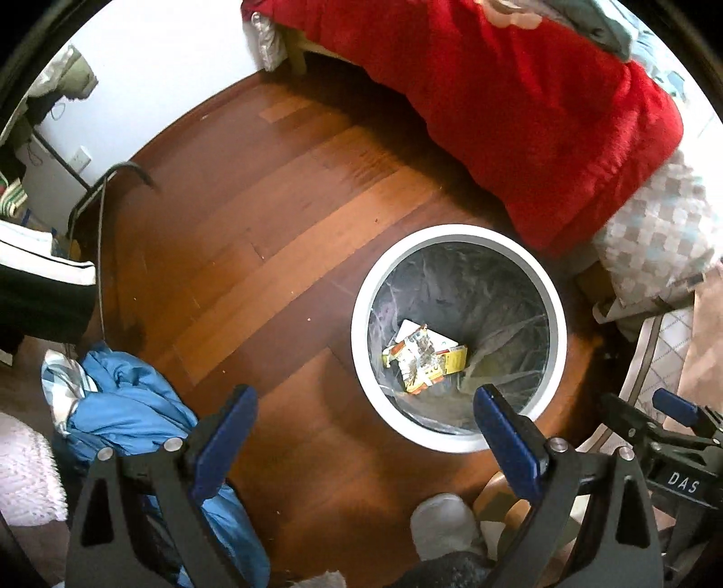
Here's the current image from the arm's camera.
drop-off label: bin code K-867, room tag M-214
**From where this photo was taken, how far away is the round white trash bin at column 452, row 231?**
About 29.3 cm

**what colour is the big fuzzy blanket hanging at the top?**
bright red

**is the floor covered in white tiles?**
no, the floor is reddish-brown wood planks.

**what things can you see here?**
there's a lined bin with some torn packaging in it, a fuzzy blanket, a bundle of cloth, a wooden floor, a wall outlet and parts of the gripper.

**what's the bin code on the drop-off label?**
the bin code is K-867.

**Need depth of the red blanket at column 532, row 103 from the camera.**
About 31.3 cm

